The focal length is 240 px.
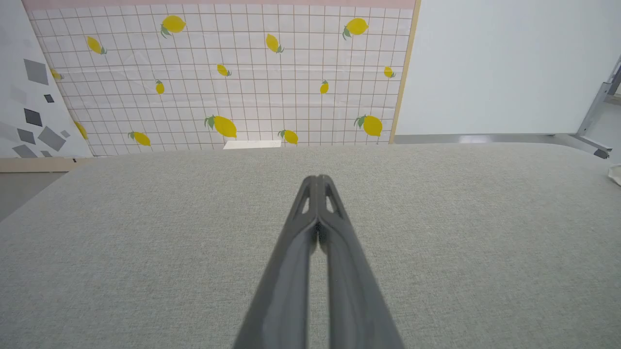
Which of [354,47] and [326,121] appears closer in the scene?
[354,47]

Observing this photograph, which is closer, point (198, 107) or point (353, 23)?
point (353, 23)

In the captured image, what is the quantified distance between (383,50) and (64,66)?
111.3 centimetres

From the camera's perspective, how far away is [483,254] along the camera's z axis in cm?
24.3

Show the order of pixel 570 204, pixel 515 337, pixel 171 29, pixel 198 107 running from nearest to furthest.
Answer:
pixel 515 337 < pixel 570 204 < pixel 171 29 < pixel 198 107

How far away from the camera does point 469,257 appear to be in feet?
0.788

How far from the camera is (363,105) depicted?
0.933 m

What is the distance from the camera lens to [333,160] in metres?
0.416

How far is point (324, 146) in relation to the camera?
0.474m

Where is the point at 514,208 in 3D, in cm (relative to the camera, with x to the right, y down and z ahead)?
(27.1, 5.5, 30.4)

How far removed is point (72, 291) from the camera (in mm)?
212

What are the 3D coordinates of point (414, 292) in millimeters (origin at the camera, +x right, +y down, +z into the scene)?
(96, 114, 212)

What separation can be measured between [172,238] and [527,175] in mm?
525

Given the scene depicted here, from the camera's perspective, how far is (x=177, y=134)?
961 millimetres

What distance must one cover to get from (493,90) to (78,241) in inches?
58.29

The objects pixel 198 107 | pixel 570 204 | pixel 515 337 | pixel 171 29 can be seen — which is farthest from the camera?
pixel 198 107

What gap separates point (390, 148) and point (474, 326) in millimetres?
320

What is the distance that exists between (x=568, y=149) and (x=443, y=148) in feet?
1.042

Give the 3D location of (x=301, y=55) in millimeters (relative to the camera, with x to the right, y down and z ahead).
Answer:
(-22, -383, 826)

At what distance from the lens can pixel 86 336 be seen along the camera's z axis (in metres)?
0.180

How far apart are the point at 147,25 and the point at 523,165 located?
1060 mm

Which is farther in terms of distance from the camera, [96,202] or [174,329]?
[96,202]

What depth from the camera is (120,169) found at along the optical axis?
16.04 inches
